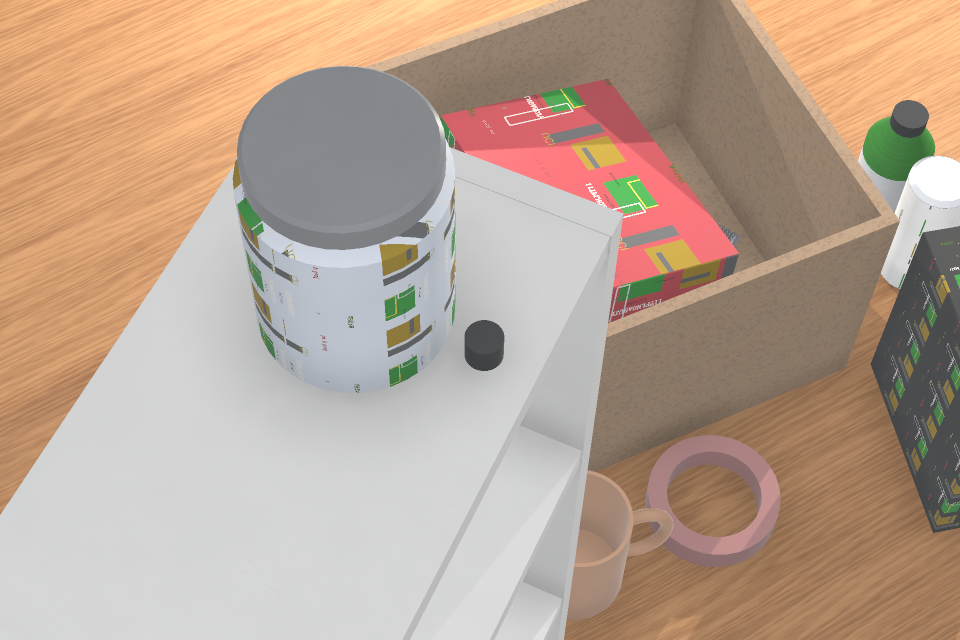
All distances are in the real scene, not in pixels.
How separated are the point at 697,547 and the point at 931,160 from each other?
0.375 m

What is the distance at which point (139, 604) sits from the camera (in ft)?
2.321

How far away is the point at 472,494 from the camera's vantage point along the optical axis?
734 millimetres

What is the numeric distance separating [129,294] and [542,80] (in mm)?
403

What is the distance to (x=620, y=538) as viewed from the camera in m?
1.383

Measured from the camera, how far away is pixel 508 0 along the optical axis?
1726 millimetres

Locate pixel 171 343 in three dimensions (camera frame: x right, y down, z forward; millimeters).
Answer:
(-134, 10, 771)

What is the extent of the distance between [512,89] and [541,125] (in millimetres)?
74

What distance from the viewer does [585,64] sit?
4.948ft

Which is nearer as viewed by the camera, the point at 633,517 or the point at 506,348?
the point at 506,348

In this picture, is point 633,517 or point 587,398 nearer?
point 587,398

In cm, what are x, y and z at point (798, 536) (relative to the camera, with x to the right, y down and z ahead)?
(25.7, 17.4, 143.2)

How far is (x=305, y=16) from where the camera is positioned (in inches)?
67.44

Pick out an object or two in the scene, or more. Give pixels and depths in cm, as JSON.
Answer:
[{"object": "jar", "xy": [348, 227], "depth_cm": 65.6}, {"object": "can", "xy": [923, 211], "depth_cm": 145.6}]

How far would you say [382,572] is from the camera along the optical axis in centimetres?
71.6

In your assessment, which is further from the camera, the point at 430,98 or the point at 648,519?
the point at 430,98

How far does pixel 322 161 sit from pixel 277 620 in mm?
183

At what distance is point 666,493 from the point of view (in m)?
1.424
